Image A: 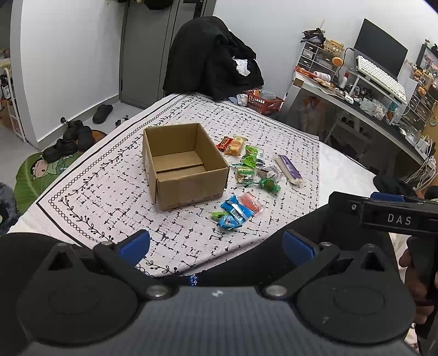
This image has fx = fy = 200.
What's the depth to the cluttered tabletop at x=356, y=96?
Estimated at 847 mm.
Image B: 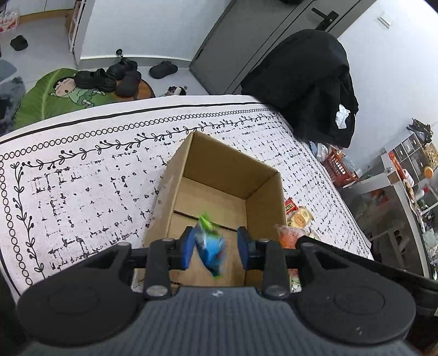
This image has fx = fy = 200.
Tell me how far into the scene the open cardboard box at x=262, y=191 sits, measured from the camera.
Estimated at 339 mm.
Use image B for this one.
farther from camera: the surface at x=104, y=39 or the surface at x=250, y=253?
Probably the surface at x=104, y=39.
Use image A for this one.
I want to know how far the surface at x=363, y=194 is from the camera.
The surface at x=363, y=194 sits about 646 mm away.
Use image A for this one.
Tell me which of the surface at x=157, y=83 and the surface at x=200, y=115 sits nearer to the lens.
Looks like the surface at x=200, y=115.
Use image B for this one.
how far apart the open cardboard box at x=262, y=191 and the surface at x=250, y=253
Around 246 mm, point to point.
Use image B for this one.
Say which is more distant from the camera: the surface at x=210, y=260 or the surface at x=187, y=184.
The surface at x=187, y=184 lies farther out.
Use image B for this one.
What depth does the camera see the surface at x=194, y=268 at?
Roughly 262 mm from the viewpoint.
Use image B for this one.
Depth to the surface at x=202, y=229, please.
Approximately 148 mm.
